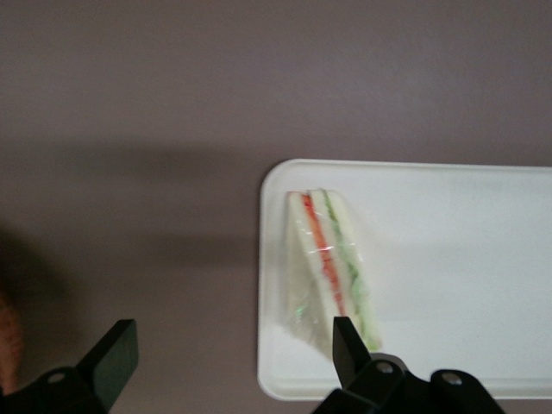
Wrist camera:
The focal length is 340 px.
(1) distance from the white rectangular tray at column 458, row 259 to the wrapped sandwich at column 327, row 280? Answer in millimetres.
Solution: Around 145 millimetres
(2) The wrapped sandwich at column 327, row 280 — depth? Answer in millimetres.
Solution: Around 312 millimetres
